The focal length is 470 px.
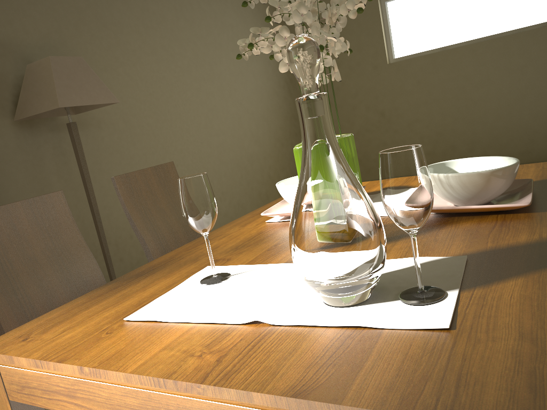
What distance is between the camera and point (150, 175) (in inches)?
76.1

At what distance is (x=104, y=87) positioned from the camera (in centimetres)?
330

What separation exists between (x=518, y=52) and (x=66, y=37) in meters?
4.86

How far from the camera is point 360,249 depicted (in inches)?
27.6

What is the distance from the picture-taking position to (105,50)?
13.1ft

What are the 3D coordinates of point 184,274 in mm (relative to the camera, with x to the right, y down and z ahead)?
(-213, 166, 1133)

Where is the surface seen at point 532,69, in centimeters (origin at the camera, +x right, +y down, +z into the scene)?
(300, -157, 550)

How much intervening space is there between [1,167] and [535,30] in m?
5.57

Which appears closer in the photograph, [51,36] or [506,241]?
[506,241]

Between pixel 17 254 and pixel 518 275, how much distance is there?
1.31 meters

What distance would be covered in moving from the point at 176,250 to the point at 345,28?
5777mm

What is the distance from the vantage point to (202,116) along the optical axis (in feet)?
16.5

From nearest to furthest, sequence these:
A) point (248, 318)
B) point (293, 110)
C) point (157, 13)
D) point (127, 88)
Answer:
point (248, 318) < point (127, 88) < point (157, 13) < point (293, 110)

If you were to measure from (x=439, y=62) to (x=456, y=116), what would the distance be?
71 cm

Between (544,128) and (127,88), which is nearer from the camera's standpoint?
(127,88)

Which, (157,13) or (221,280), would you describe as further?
(157,13)

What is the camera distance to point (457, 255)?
90cm

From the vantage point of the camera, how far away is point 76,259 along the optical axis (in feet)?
5.01

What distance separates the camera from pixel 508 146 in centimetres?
582

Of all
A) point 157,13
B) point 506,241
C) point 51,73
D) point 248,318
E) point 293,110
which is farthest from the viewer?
point 293,110

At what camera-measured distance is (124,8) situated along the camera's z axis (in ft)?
13.8

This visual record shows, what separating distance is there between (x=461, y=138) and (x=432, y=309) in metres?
5.88

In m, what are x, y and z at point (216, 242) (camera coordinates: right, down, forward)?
(-0.17, 0.11, 1.40)
